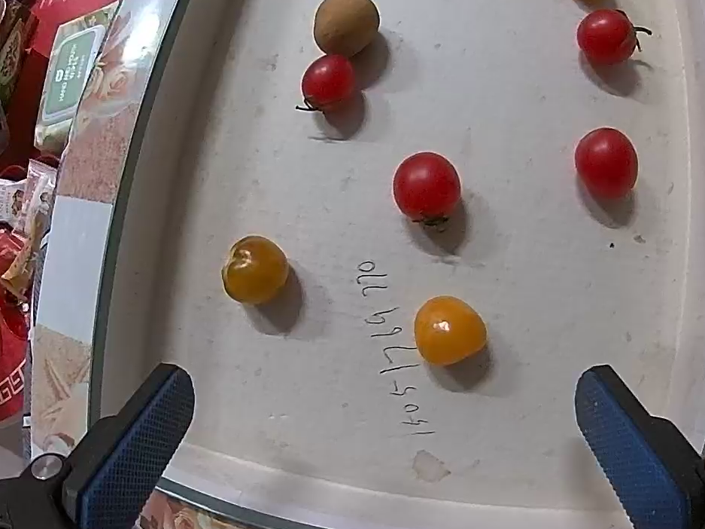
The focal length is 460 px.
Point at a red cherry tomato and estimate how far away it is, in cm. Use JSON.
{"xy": [606, 163], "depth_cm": 13.7}
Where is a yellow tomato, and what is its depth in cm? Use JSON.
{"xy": [448, 330], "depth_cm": 13.6}
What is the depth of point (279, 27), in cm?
17.5
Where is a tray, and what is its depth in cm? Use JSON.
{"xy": [302, 442], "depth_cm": 15.1}
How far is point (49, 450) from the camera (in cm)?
16.2
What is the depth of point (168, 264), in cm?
16.5
